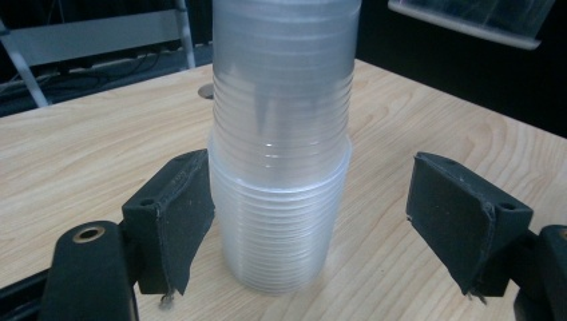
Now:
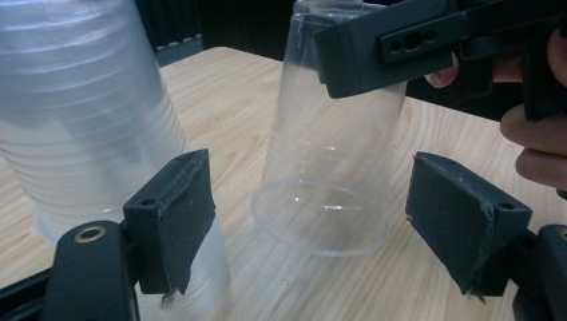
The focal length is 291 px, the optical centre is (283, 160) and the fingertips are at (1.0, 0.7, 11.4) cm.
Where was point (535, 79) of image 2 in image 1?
out of view
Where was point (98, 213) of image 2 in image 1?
[262, 158]
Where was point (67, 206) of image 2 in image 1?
[236, 137]
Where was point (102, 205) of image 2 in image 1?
[265, 149]
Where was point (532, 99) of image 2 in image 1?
out of view
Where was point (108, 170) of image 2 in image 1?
[286, 121]
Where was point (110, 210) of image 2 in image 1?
[269, 156]
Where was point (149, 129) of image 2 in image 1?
[333, 95]
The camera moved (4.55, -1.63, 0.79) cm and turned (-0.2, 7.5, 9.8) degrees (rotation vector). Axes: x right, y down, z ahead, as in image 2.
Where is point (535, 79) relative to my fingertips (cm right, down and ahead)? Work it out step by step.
Match in image 1: out of view, so can't triangulate
Depth by eye ≈ 9.9 cm
Right of the camera = (x − centre x) × depth / focal length = (535 − 283) × 9.9 / 291 = 8.6 cm
Down from the camera = (y − centre y) × depth / focal length = (79 − 160) × 9.9 / 291 = -2.8 cm
From the fingertips = (right, down, depth) − fingertips = (8.6, -2.8, 9.9) − (1.0, 0.7, 11.4) = (7.6, -3.5, -1.5) cm
Between the fingers? no
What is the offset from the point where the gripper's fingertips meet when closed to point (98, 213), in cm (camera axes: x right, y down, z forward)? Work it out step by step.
Match in image 1: (262, 158)
Lens distortion: small
With the camera's turn undone = (262, 158) rotated by (0.2, -7.5, -9.8) degrees = (223, 164)
Parallax in x = 223 − 98 = 125 px
Pixels from centre = 223 − 283 = -60 px
Depth = (focal length × move right − pixels from centre × move ahead) / parallax = (291 × 4.55 − (-60) × 0.79) / 125 = (1324.05 − (-47.4)) / 125 = 1371.45 / 125 = 11.0 cm
Right of the camera = (x − centre x) × depth / focal length = (98 − 283) × 11.0 / 291 = -7.0 cm
Down from the camera = (y − centre y) × depth / focal length = (213 − 160) × 11.0 / 291 = 2.0 cm
From the fingertips = (right, down, depth) − fingertips = (-7.0, 2.0, 11.0) − (1.0, 0.7, 11.4) = (-8.0, 1.3, -0.4) cm
Between the fingers? no
